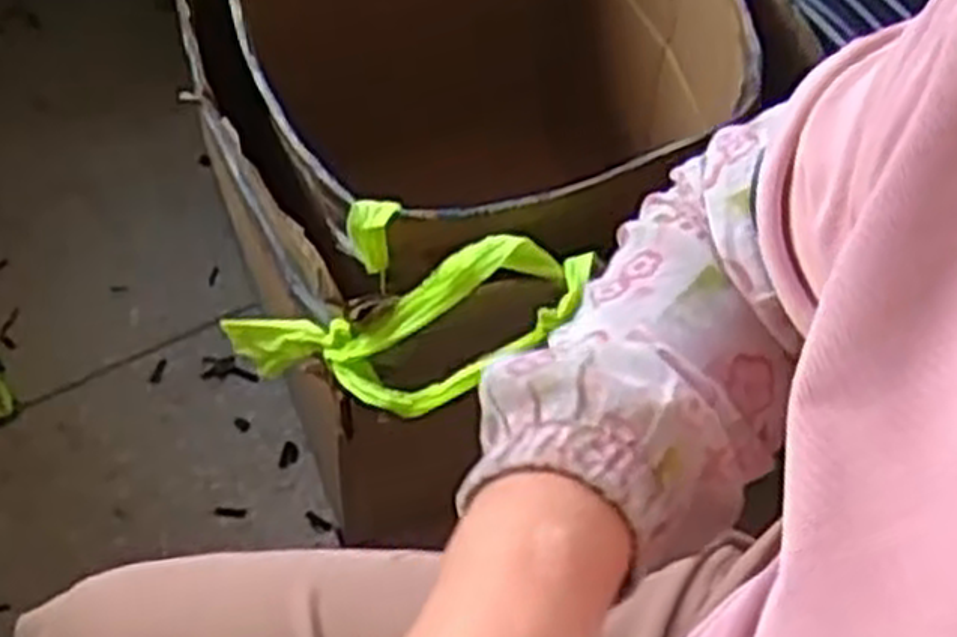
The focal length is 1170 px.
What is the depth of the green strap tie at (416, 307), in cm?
87.9
